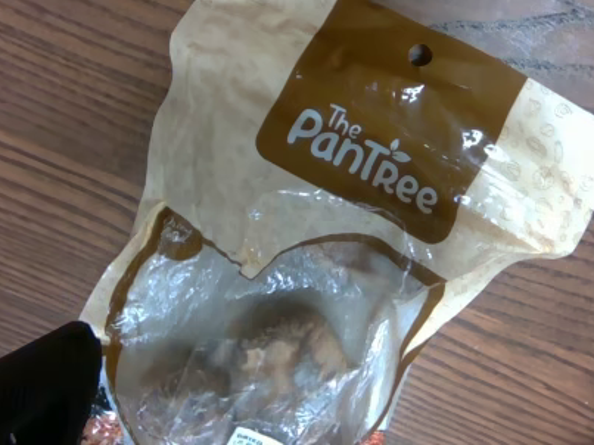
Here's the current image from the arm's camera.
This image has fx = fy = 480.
<question>Euclidean distance, fingertips → the tan PanTree snack bag near (x=373, y=167)? I need it in cm. No need to be exact. Format: JSON</question>
<answer>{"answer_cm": 7}</answer>
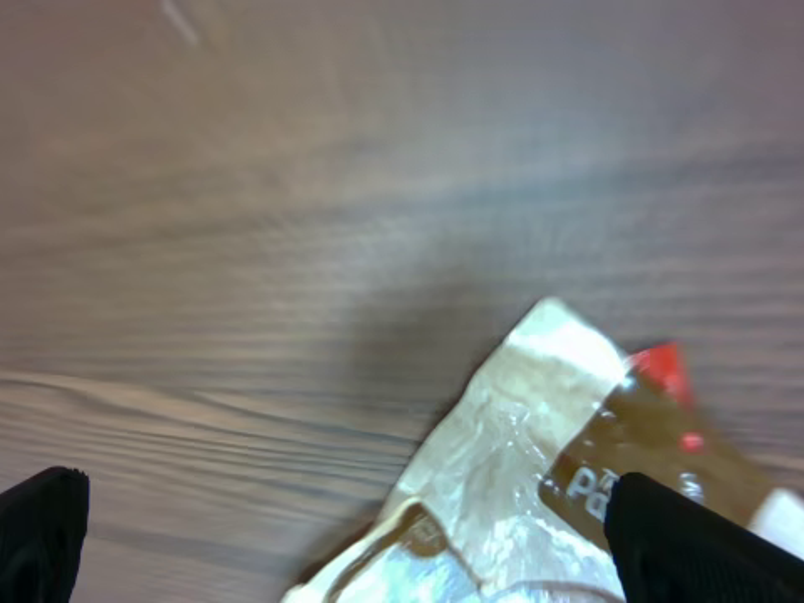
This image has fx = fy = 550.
<question>Euclidean distance, fingertips → the tan packet near (x=486, y=535)? I need it in cm. No need to be exact. Format: JSON</question>
<answer>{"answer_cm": 14}</answer>
